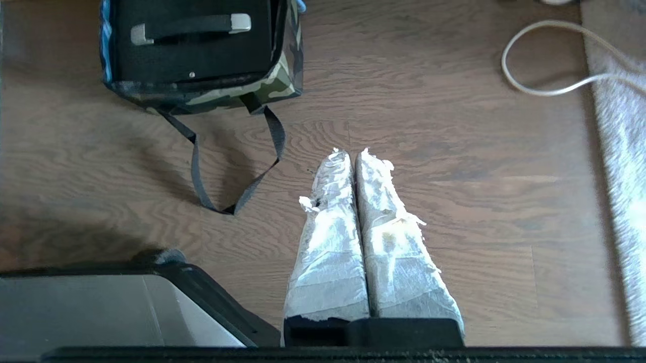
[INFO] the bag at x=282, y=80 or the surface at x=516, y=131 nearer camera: the bag at x=282, y=80
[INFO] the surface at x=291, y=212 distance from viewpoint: 63 cm
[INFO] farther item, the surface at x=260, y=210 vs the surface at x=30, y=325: the surface at x=260, y=210
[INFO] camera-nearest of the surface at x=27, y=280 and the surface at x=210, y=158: the surface at x=27, y=280
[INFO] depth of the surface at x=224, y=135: 66 cm
